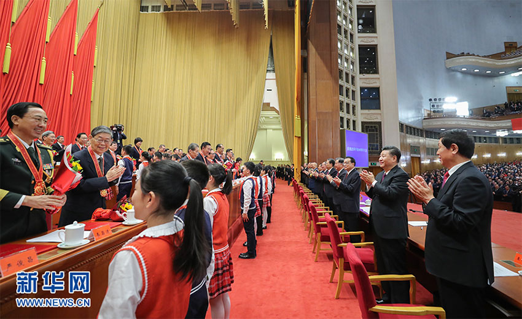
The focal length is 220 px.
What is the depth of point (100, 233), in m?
1.135
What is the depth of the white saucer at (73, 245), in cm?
95.8
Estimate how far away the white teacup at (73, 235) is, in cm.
98.4
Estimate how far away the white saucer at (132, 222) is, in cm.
142.2
